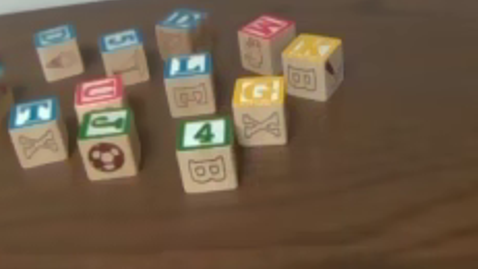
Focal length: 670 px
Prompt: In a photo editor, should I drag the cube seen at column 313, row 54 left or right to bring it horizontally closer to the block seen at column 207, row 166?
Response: left

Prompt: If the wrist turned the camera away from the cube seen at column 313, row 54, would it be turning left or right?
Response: left

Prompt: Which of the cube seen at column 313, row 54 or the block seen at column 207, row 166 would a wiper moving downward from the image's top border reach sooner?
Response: the cube

